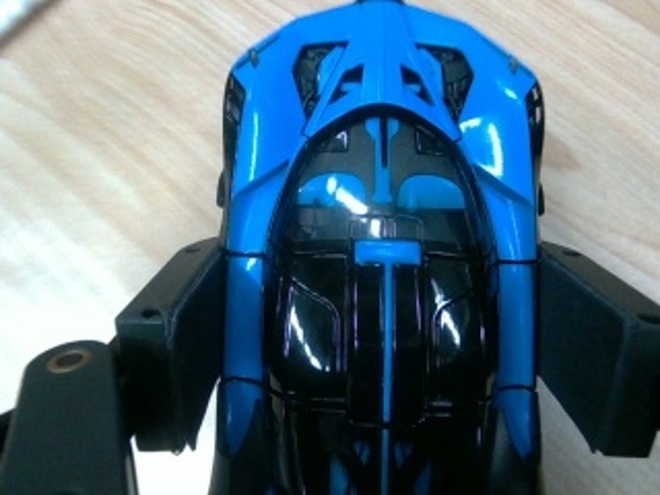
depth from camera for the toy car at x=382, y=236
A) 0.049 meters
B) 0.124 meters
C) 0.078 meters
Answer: C
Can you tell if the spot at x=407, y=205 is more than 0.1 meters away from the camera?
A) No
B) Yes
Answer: A
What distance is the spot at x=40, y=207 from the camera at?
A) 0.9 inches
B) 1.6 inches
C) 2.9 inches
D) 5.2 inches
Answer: D
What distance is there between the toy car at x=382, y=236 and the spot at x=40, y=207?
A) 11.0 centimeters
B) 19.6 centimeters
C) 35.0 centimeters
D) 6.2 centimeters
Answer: A
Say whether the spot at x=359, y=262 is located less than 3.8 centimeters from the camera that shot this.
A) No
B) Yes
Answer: A
